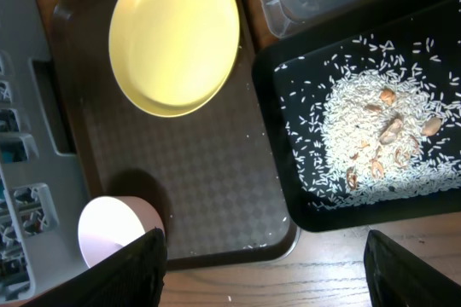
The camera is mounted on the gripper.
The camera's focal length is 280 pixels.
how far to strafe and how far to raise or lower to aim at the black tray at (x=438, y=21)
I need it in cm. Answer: 15.8 to the right / 7.6 up
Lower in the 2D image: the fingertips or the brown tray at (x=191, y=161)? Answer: the fingertips
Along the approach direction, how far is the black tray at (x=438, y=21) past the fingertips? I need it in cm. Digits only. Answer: 20.4
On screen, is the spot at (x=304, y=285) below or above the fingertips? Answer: below
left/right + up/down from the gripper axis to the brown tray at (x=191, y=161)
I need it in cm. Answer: 9.1 to the left / 8.5 down
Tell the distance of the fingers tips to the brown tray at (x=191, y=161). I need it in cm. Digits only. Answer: 27.2
